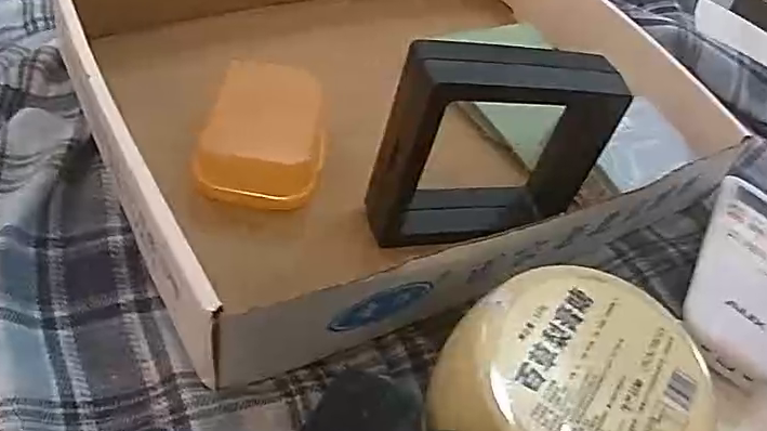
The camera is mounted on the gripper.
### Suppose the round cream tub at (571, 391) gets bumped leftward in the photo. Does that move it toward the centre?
Yes.

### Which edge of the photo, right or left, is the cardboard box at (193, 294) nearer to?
Left.

